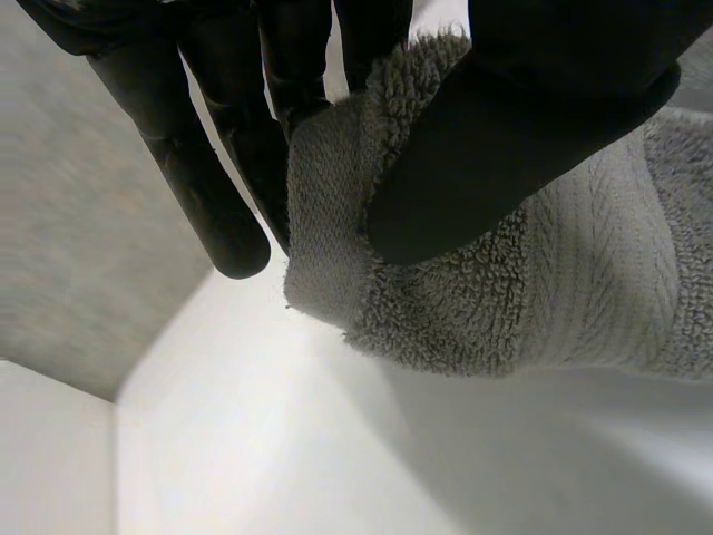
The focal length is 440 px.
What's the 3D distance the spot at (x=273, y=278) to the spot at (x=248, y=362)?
Roughly 11.1 cm in a straight line.
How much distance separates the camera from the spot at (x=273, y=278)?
It's roughly 52.3 cm from the lens.
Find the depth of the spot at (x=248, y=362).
The camera is 45.5 cm from the spot at (x=248, y=362).
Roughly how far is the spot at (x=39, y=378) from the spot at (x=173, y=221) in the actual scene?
It's about 27.2 cm.
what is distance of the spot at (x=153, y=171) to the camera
The spot at (x=153, y=171) sits about 58.9 cm away.
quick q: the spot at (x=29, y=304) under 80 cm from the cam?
yep
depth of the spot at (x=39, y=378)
That's 57.8 cm.
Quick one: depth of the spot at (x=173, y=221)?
Roughly 62.0 cm from the viewpoint.
